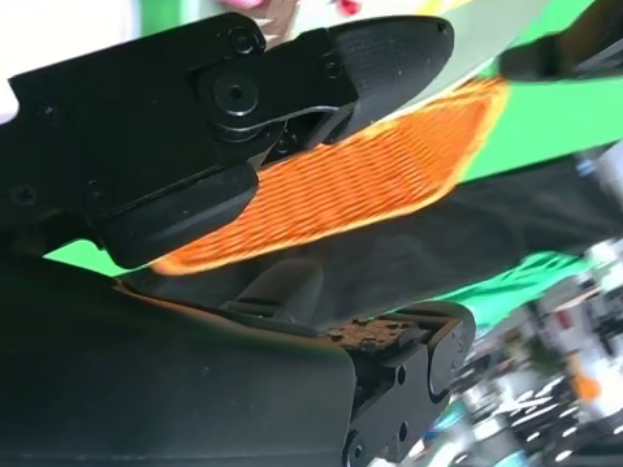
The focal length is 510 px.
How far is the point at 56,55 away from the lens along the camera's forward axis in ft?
1.035

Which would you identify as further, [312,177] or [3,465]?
[312,177]

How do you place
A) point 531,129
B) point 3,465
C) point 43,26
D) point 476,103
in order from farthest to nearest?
point 531,129 > point 476,103 > point 43,26 > point 3,465

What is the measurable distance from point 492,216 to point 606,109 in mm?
371

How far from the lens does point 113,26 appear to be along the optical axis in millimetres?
313

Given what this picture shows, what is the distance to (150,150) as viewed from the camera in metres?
0.075

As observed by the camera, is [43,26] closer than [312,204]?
Yes

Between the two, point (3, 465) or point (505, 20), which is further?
point (505, 20)

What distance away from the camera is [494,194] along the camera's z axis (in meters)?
1.039

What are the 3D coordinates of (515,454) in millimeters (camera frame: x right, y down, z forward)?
(462, 502, 1093)

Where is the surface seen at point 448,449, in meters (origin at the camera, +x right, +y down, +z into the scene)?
(0.391, 0.619, 1.402)

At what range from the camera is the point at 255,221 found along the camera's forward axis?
471 millimetres

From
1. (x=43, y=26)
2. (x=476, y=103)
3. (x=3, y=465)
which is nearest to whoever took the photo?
(x=3, y=465)

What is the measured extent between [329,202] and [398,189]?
73 mm

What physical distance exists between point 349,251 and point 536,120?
45.1 centimetres

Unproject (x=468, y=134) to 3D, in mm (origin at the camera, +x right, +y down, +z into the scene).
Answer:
(149, -94, 470)

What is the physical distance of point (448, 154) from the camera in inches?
19.53

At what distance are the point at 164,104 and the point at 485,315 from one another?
1.279 meters

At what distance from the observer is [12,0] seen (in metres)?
0.279

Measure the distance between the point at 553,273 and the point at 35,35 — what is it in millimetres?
1103

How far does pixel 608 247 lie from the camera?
1053 mm

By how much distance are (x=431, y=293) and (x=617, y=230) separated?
1.475 ft

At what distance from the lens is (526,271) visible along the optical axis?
1037 millimetres
